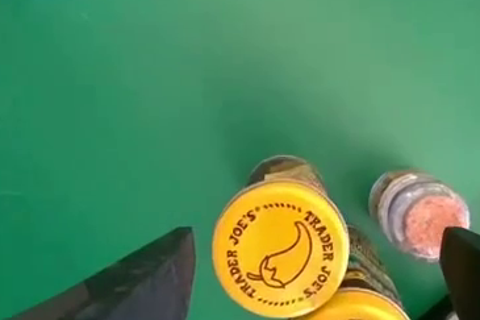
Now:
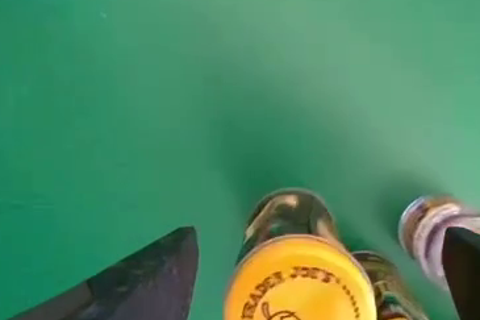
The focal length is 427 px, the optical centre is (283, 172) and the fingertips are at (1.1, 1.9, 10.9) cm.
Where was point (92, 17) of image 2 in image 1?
[81, 20]
